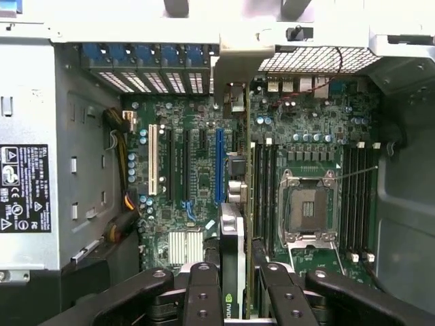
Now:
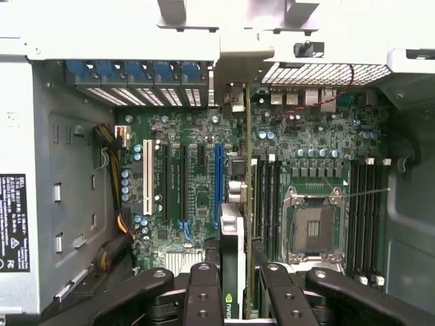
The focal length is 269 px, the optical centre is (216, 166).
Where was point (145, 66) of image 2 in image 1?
[153, 52]
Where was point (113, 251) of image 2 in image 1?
[121, 225]
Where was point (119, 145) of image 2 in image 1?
[127, 128]
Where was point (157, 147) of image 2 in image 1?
[161, 132]
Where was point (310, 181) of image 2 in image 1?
[305, 164]
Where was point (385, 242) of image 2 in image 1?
[376, 221]
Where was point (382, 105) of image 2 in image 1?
[372, 93]
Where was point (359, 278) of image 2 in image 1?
[351, 255]
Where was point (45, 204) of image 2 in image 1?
[64, 173]
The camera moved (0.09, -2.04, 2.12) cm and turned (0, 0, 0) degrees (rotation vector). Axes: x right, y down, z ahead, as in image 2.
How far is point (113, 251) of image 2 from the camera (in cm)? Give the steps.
Same point in image 1: (121, 225)
Lens distortion: small
Without the rotation = (121, 225) rotated by (0, 0, 0) degrees = (121, 225)
Disparity in y = 225 - 251 = -26 px
Pixels from centre = 225 - 166 = 59 px
Depth = (focal length · move down - pixels from centre · move ahead) / disparity = (269 · (-2.04) - 59 · 2.12) / (-26) = (-548.76 - 125.08) / (-26) = -673.84 / (-26) = 25.9 cm
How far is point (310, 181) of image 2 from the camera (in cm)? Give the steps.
Same point in image 1: (305, 164)
Lens distortion: small
Without the rotation = (305, 164) rotated by (0, 0, 0) degrees = (305, 164)
Disparity in y = 164 - 181 = -17 px
Pixels from centre = 164 - 166 = -2 px
Depth = (focal length · move down - pixels from centre · move ahead) / disparity = (269 · (-2.04) - (-2) · 2.12) / (-17) = (-548.76 - (-4.24)) / (-17) = -544.52 / (-17) = 32.0 cm
